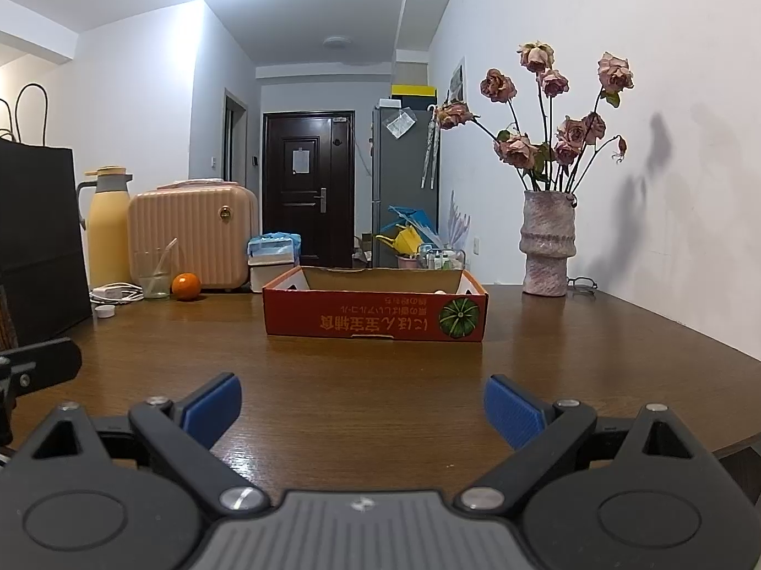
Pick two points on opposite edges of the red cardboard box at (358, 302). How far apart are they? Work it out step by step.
True size ≈ 31.6 cm
Opposite edges: (264, 300), (486, 307)
Apparent size = √((486 - 264)² + (307 - 300)²) = 222 px
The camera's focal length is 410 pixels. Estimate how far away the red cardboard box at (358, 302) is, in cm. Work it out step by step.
Distance = focal length × true size / apparent size = 410 × 31.6 / 222 = 58.4 cm
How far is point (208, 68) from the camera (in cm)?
297.4
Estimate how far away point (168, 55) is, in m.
2.648
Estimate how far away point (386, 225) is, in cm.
336.4
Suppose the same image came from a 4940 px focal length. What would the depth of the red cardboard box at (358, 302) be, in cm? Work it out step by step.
Distance = focal length × true size / apparent size = 4940 × 31.6 / 222 = 703.2 cm
